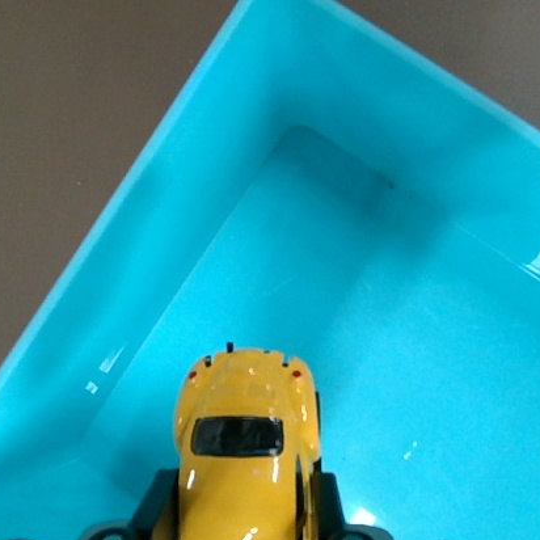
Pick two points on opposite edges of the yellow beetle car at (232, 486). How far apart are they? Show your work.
Physical size ≈ 3.8 cm
Edge pixels: (178, 486), (309, 486)
Size in the image = 309 − 178 = 131 px
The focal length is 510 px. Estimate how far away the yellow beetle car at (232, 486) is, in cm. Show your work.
Depth = focal length × physical size ÷ size in the image = 510 × 3.8 ÷ 131 = 14.8 cm
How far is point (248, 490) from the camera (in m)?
0.14
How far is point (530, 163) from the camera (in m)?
0.18
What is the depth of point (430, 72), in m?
0.17
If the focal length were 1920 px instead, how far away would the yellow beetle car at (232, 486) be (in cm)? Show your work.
Depth = focal length × physical size ÷ size in the image = 1920 × 3.8 ÷ 131 = 55.7 cm
